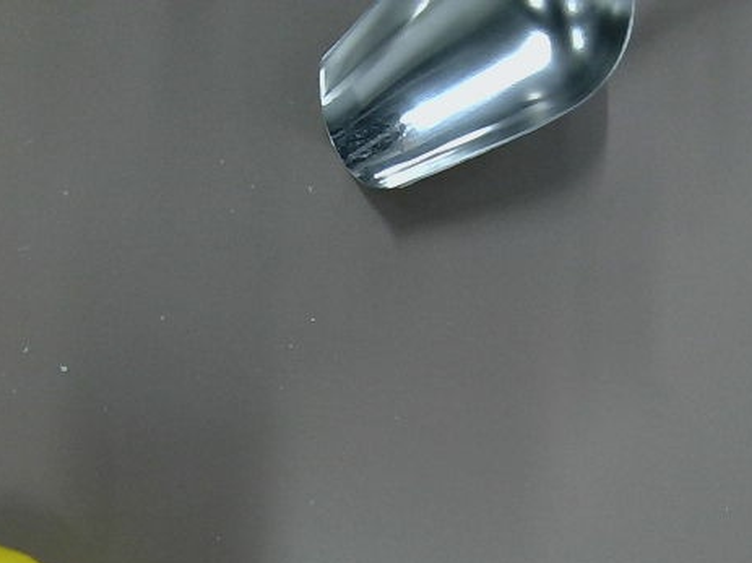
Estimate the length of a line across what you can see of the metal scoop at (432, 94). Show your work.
Actual span ≈ 12.3 cm
Opposite edges: (320, 94), (590, 94)
Span in the image = 590 - 320 = 270 px
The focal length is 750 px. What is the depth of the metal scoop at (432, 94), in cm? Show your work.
Depth = focal length * actual span / span in the image = 750 * 12.3 / 270 = 34.2 cm
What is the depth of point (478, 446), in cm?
36.1
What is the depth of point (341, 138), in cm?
35.3
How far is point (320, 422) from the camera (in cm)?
35.8
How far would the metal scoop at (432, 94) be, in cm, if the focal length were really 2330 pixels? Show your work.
Depth = focal length * actual span / span in the image = 2330 * 12.3 / 270 = 106.1 cm
